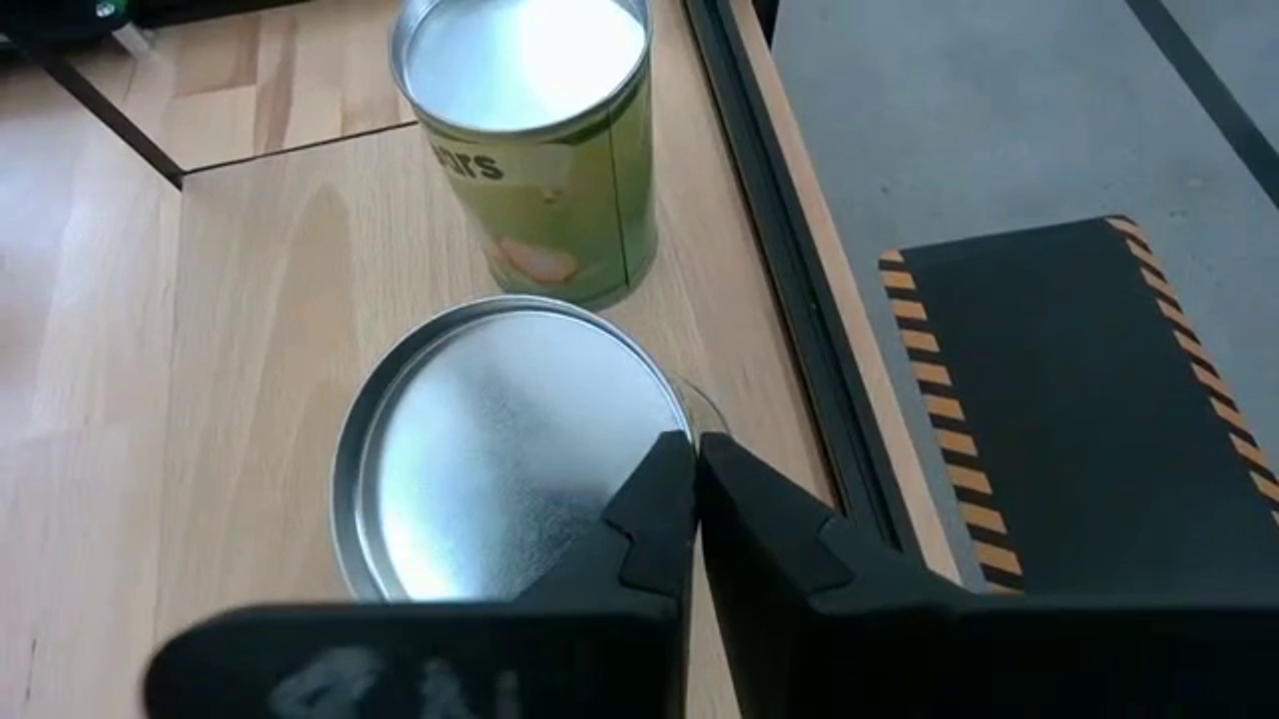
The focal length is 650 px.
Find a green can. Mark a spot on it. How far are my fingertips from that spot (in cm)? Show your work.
Where the fingertips would meet: at (700, 469), depth ~ 10.9 cm
Green can: at (540, 120), depth ~ 15.7 cm
Ahead = object depth - fingertip depth = 15.7 - 10.9 = 4.8 cm
Right of the fingertips ~ -3.4 cm
Down from the fingertips ~ -7.7 cm
Distance = sqrt(ahead**2 + right**2 + down**2) = sqrt(4.8**2 + (-3.4)**2 + (-7.7)**2) = 9.7 cm
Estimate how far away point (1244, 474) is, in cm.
95.0
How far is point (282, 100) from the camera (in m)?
0.349
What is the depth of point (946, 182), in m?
1.159
